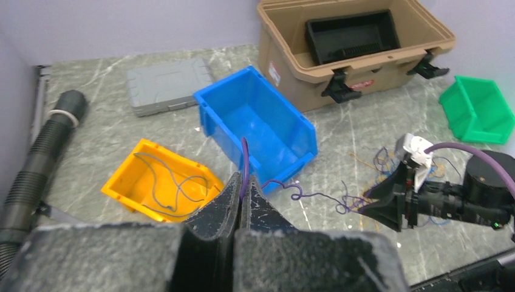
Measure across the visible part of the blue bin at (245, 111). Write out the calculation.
Real size ≈ 25.1 cm
Edge pixels: (214, 83), (299, 171)
Size in pixels = √((299 − 214)² + (171 − 83)²) = 122 px
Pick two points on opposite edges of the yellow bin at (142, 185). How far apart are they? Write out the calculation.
Real size ≈ 11.9 cm
Edge pixels: (149, 217), (177, 155)
Size in pixels = √((177 − 149)² + (217 − 155)²) = 68 px
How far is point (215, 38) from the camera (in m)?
0.734
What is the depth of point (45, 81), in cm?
64.0
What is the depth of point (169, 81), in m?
0.614
